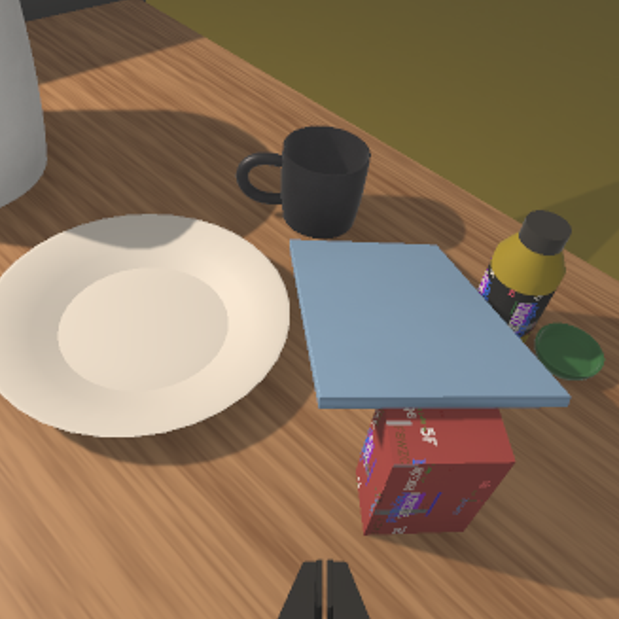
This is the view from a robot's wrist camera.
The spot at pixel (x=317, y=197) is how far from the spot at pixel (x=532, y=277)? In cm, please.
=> 17.6cm.
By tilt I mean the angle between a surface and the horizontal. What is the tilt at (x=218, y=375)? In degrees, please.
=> 23 deg.
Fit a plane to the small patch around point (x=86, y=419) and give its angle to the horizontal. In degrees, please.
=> 23 deg.
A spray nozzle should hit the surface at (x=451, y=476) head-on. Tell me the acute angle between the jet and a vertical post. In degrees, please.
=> 90 deg.
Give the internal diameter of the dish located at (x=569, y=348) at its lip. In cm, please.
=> 4.7cm.
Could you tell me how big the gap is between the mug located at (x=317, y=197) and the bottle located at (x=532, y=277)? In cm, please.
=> 12.2cm.
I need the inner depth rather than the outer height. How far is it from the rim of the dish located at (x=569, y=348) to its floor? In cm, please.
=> 0.9cm.
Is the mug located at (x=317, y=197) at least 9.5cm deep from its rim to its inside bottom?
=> No.
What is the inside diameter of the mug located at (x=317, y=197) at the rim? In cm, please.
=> 6.8cm.
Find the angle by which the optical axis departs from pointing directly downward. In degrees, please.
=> 43 deg.
